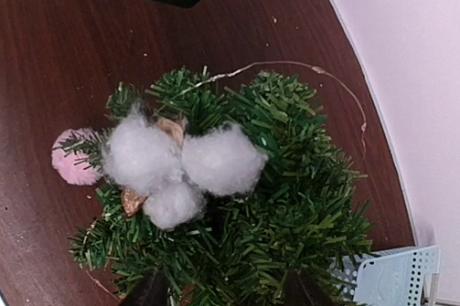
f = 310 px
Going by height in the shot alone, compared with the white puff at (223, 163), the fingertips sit lower.
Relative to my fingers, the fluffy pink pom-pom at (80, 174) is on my left.
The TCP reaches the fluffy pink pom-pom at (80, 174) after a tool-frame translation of 5.2 inches left, 2.5 inches down and 6.3 inches forward.
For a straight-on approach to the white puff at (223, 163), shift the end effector 0.0 inches left and 0.7 inches up.
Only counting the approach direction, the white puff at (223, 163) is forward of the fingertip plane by 2.0 inches.
